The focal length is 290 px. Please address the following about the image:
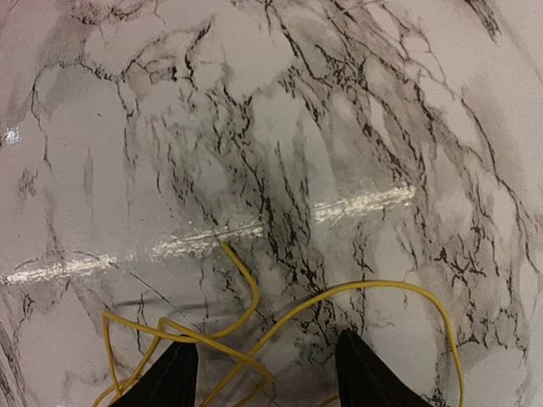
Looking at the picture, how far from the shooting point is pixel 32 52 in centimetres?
11.4

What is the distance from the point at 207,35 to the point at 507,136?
0.439 feet

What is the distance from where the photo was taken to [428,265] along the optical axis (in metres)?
0.094

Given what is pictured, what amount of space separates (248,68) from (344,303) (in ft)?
0.303

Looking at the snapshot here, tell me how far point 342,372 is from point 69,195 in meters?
0.127

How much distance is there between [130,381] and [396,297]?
11.4 centimetres

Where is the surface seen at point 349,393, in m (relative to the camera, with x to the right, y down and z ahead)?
(0.027, 0.062, 0.078)

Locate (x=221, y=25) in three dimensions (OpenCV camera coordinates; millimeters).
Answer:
(-17, -72, 105)

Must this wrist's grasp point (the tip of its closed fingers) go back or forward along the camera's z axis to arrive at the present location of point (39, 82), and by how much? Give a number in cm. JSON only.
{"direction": "forward", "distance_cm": 1.8}

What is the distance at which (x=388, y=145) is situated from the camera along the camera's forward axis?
97 mm

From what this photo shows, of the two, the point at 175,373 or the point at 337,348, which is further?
the point at 337,348

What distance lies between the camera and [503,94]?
94 millimetres

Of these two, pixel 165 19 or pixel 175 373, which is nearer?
pixel 175 373

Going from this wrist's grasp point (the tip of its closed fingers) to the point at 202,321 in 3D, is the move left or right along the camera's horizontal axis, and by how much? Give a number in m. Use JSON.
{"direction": "left", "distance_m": 0.024}

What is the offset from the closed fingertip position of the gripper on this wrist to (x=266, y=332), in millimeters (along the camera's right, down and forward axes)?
(0, -5, 4)

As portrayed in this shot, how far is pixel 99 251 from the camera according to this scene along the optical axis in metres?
0.104

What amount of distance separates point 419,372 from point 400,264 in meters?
0.048

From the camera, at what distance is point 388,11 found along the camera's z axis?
0.326 feet

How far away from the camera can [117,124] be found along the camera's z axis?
106 mm

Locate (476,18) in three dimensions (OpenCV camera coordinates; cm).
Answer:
(10.2, -8.9, 9.6)

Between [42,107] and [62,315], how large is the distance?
10.0 centimetres

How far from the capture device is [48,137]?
0.109 meters

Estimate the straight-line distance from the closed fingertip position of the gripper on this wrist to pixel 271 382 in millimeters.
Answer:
17

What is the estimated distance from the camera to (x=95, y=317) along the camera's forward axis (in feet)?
0.338

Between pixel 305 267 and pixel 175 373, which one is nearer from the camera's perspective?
pixel 175 373
